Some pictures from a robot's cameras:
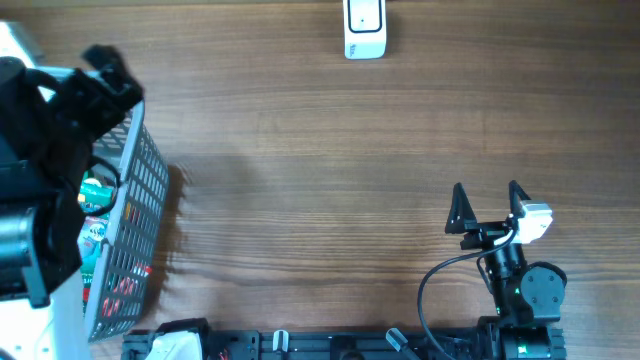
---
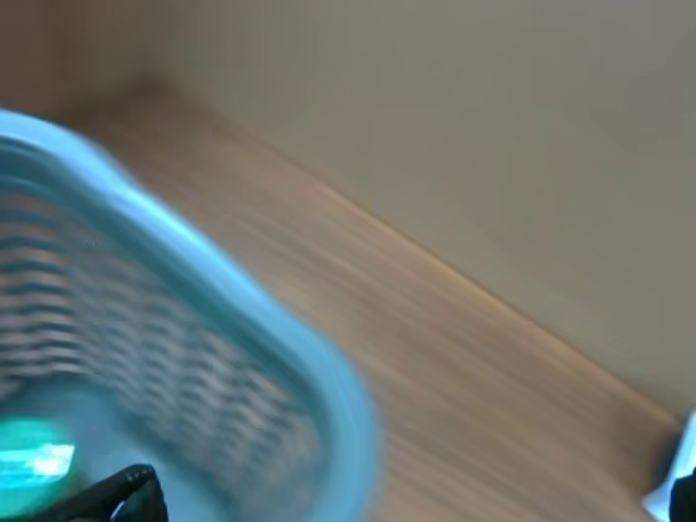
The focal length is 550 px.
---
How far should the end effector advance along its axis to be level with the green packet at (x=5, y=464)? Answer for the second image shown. 20.0 centimeters
